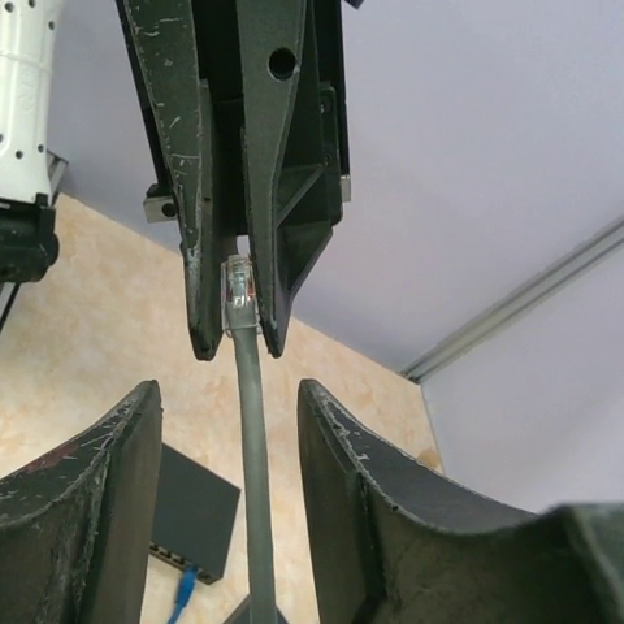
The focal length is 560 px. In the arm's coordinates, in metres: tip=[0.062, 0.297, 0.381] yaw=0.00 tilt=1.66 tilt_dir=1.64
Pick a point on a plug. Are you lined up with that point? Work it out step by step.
Plug: at (238, 295)
Going straight down, the gripper lands at: (231, 393)
Error right in the image ≈ -0.010 m
Error up in the image ≈ 0.019 m
Image right, in the arm's axes = (cos(yaw), sin(yaw)) = (cos(0.00), sin(0.00)) = (1.000, 0.000)
Image up, in the arm's axes = (-sin(yaw), cos(yaw)) = (0.000, 1.000)
Move = error right × image right + error up × image up = -0.010 × (1.000, 0.000) + 0.019 × (0.000, 1.000) = (-0.010, 0.019) m
Goal = tip + move = (0.062, 0.297) + (-0.010, 0.019) = (0.052, 0.316) m
Distance to move = √((-0.010)² + 0.019²) = 0.021 m
Lined up (within 0.02 m)? 0.021 ≥ 0.02, so no
